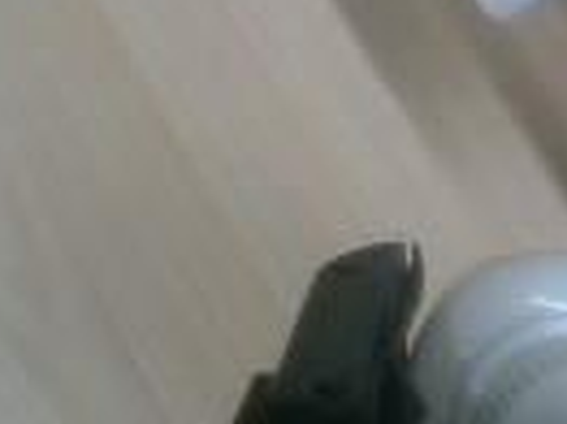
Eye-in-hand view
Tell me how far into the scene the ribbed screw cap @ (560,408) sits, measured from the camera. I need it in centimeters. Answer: approx. 7.2 cm
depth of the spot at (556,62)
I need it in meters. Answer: approx. 0.222 m
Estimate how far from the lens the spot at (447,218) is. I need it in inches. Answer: approx. 8.7 in
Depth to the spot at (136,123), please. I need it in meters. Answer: approx. 0.232 m
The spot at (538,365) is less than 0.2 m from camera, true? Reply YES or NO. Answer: YES
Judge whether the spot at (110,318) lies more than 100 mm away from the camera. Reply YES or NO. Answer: YES
